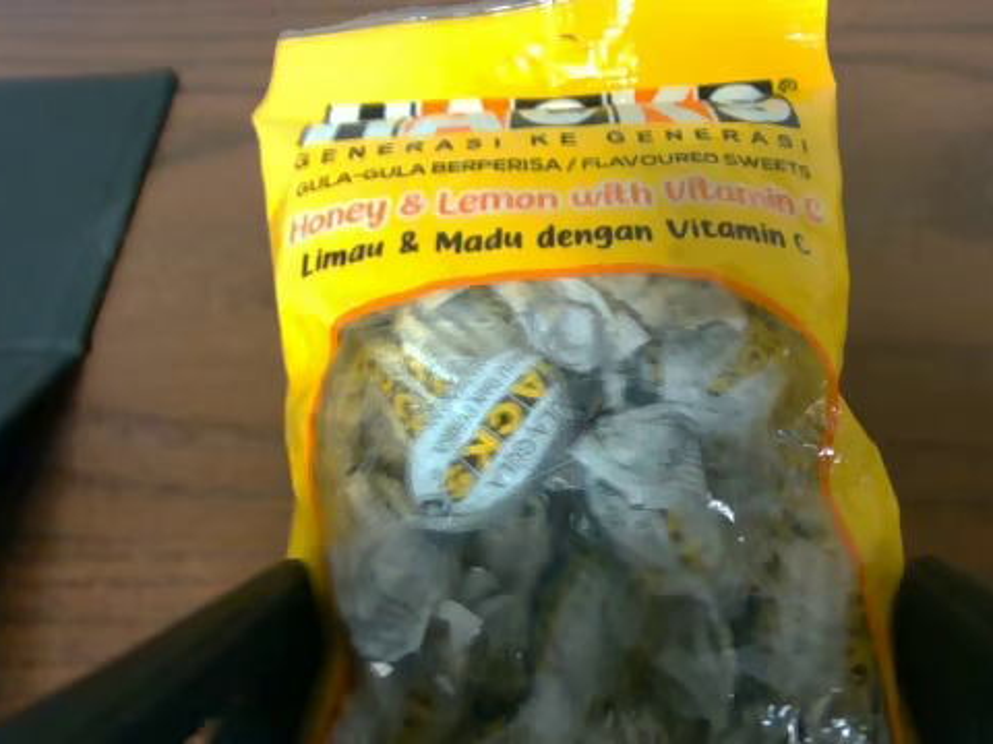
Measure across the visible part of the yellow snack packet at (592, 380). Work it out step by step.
Physical size ≈ 8.3 cm
Edge pixels: (288, 405), (841, 360)
Apparent size = sqrt((841 - 288)^2 + (405 - 360)^2) = 555 px
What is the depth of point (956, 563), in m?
0.12
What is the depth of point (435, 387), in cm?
9.1
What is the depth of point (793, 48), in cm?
13.1
